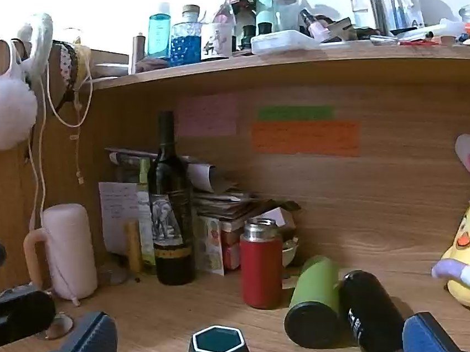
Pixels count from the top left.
Which direction, left or right, must x grow across the image so that the red flask gets a smaller x than the dark wine bottle at pixel x=168, y=176?
left
If pixels are streamed from the bottom row upward, does the dark wine bottle at pixel x=168, y=176 arrive after the red flask?
yes
If some code reports x(the dark wine bottle at pixel x=168, y=176) > x(the red flask) for this photo, which way across the image, left or right, does its x-axis run?
left
